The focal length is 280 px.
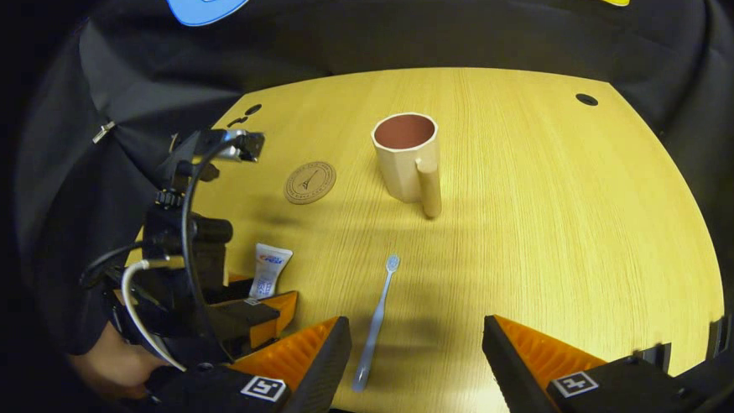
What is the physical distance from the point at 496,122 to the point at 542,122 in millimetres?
84

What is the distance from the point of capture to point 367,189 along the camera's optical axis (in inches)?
14.94

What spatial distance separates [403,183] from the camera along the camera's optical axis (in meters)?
0.315

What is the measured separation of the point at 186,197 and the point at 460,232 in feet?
0.903

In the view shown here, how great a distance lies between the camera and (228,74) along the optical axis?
656 millimetres

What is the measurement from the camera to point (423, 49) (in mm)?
515

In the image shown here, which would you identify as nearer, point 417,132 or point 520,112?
point 417,132

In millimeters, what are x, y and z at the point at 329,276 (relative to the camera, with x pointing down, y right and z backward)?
(94, -47, -312)

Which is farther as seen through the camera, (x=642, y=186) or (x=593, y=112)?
(x=593, y=112)

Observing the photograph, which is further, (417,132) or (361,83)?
(361,83)

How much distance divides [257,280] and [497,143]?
41.0cm

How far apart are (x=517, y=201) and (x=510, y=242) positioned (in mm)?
67

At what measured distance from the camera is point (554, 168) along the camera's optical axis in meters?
0.308

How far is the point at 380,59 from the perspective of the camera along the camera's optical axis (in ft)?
1.880

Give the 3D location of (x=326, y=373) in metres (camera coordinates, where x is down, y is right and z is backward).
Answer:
(0.082, -0.021, -0.097)

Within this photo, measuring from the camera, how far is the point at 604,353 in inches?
5.97

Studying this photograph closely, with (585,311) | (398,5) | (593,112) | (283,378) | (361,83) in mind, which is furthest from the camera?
(361,83)

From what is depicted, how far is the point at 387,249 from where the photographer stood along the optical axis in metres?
0.312

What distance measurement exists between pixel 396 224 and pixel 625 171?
0.364 m

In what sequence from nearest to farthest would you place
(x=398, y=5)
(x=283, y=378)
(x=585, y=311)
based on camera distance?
1. (x=283, y=378)
2. (x=585, y=311)
3. (x=398, y=5)

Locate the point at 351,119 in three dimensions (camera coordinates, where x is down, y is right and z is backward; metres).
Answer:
(-0.191, -0.034, -0.503)

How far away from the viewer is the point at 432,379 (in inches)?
8.16
